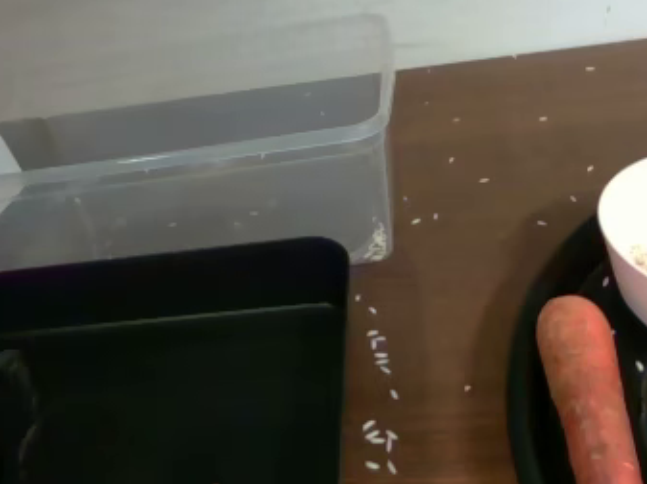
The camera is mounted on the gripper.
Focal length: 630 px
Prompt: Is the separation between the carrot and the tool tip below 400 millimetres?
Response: yep

